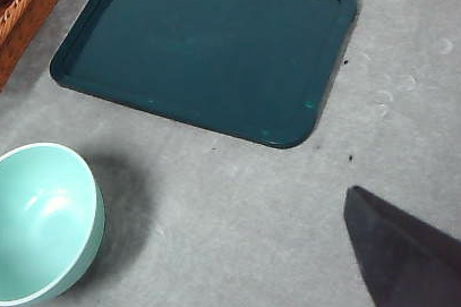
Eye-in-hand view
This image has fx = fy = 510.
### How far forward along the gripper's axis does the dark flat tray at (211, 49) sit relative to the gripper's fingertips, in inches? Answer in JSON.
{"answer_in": 13}

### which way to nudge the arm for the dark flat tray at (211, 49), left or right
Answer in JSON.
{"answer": "right"}

